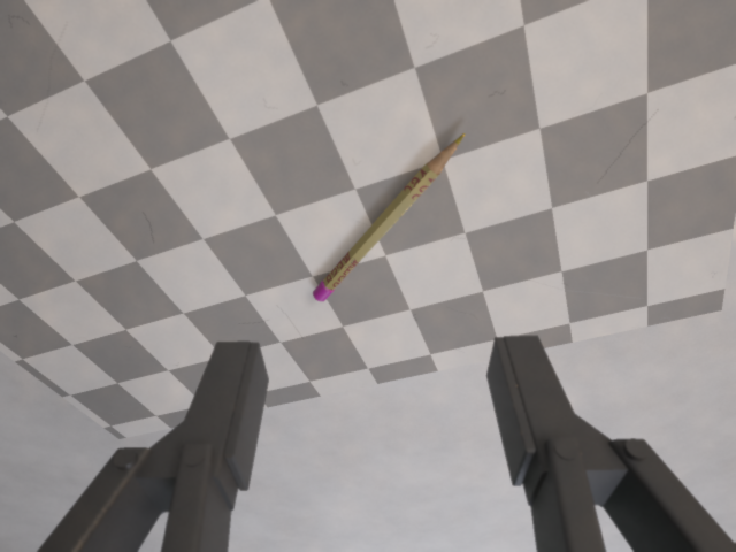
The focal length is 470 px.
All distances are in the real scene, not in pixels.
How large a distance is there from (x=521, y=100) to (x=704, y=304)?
0.483 feet

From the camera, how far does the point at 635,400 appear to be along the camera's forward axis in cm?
28.3

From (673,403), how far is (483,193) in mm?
198

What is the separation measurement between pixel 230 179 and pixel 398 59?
81 millimetres

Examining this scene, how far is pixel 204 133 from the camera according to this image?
0.585ft

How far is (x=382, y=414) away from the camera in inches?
11.77

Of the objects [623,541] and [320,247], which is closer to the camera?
[320,247]

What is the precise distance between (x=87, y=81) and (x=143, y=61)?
0.075 ft

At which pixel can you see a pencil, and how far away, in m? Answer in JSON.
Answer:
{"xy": [385, 221], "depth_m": 0.194}

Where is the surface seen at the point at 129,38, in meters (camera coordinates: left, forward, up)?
(0.080, 0.157, 0.079)

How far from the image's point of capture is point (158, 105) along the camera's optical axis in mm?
171

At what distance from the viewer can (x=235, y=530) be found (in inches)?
16.74

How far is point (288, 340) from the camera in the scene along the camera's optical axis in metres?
0.254

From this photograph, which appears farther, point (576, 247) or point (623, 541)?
point (623, 541)

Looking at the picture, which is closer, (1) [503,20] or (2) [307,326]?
(1) [503,20]

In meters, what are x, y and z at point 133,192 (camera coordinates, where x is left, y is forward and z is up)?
(0.097, 0.196, 0.035)

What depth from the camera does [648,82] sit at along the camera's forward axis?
162mm

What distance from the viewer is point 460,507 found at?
38.4 cm
